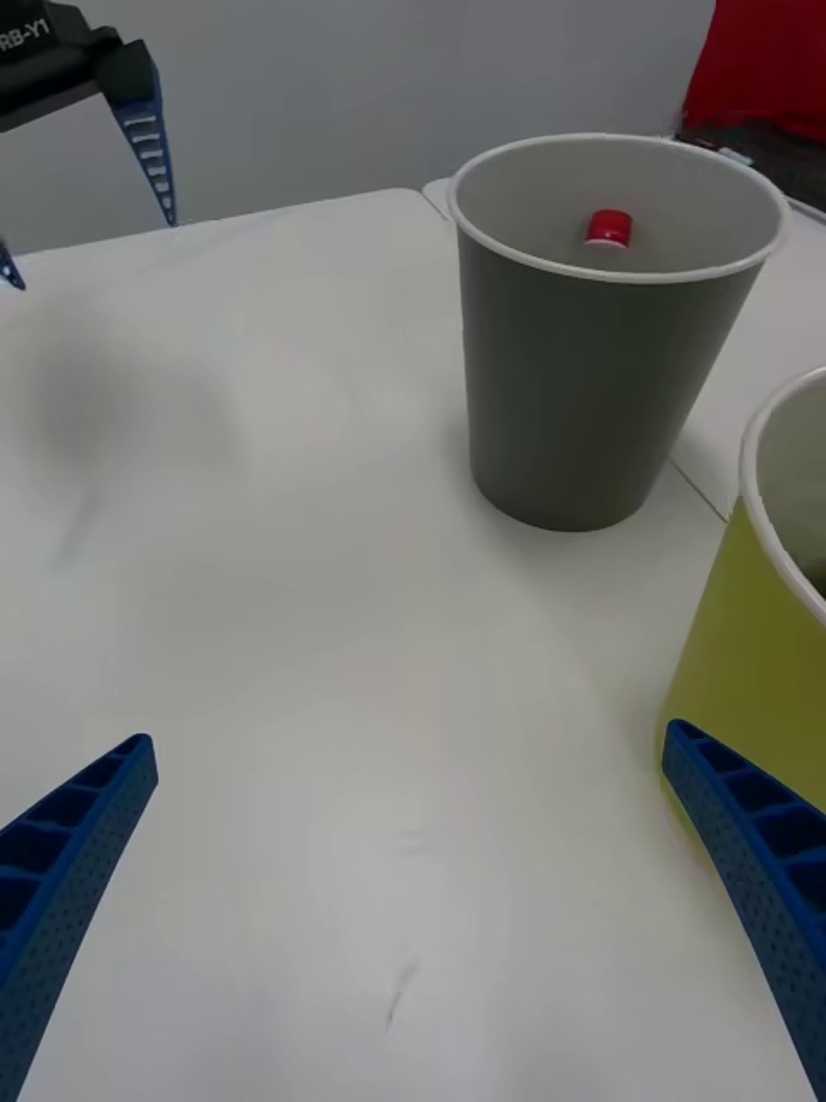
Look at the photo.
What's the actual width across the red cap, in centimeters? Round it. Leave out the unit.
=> 3
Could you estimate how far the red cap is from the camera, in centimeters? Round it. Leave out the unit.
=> 49
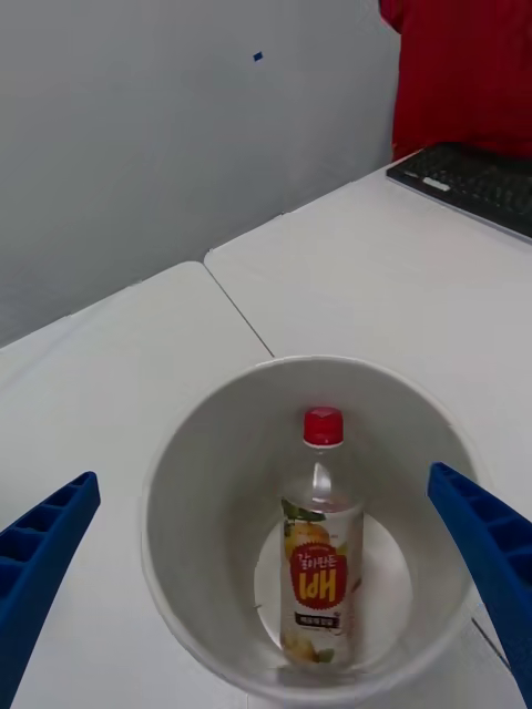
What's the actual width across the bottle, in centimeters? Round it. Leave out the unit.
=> 6
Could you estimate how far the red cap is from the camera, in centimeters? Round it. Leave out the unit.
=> 34
